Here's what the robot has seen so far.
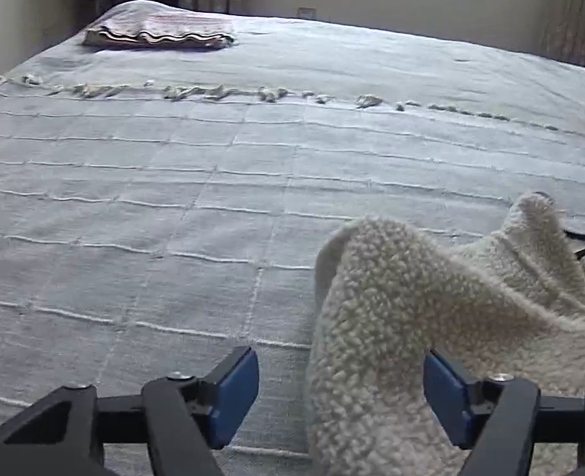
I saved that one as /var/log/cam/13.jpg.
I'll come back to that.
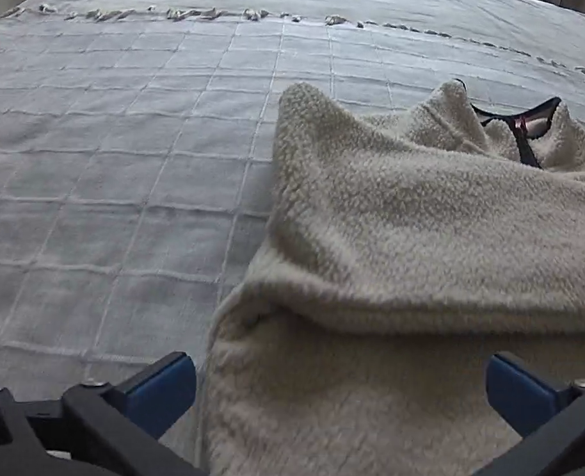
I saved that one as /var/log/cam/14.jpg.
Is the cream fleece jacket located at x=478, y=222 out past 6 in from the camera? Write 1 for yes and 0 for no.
1
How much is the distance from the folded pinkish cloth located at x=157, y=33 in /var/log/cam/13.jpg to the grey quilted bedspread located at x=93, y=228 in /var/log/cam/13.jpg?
26.7 in
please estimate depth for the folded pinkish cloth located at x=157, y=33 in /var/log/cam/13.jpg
34.4 in
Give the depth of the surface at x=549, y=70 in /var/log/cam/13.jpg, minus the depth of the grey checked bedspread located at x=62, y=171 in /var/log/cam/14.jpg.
25.6 in
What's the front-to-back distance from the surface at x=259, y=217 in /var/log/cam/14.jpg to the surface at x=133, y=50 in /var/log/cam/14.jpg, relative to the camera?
9.3 in
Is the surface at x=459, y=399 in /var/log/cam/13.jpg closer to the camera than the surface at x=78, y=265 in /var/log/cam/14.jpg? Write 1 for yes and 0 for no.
1
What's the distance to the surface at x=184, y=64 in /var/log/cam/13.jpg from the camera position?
29.3 in
